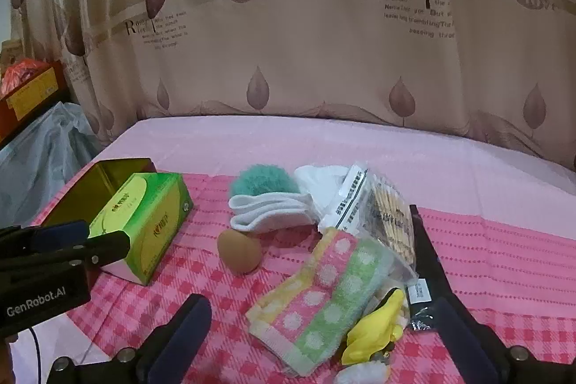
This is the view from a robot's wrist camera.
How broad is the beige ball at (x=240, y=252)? 5 cm
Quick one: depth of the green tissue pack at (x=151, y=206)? 26 cm
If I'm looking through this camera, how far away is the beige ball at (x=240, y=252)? 25 cm
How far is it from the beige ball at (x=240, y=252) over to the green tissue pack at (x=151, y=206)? 12 cm
